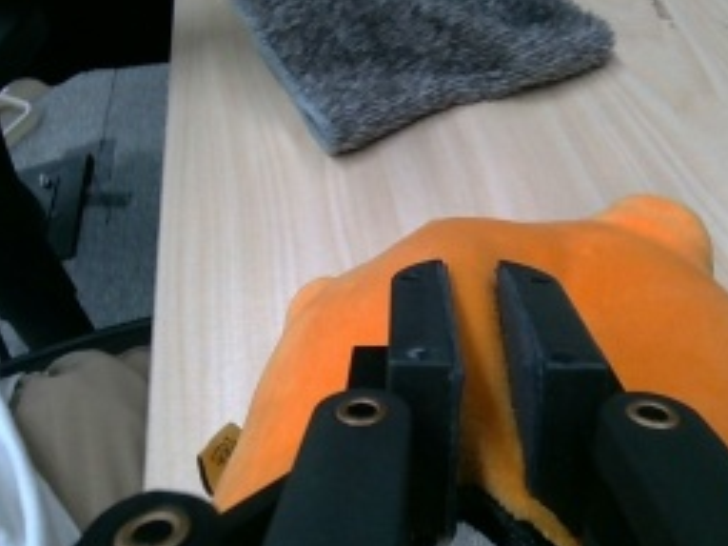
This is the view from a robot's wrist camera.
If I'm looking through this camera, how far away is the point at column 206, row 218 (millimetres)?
285 mm.
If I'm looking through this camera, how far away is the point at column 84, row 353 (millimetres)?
357 mm.
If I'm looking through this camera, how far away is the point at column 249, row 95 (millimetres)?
333 mm.
